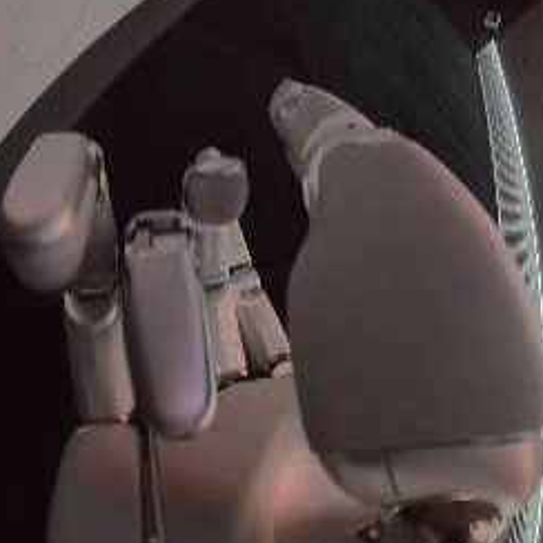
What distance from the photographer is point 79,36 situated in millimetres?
176

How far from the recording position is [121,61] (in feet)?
0.95

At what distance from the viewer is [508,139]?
1930 mm

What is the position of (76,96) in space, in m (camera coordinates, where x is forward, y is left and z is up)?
(0.246, 0.202, 0.130)

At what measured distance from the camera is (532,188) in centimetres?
162.1

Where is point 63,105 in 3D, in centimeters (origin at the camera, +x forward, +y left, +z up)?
(23.3, 20.6, 11.7)

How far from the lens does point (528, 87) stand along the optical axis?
1.76m

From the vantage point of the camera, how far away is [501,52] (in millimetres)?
2114

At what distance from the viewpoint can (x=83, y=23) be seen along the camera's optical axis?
0.17 m

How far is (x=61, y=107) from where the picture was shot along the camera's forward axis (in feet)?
0.76

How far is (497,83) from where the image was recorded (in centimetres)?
213.8
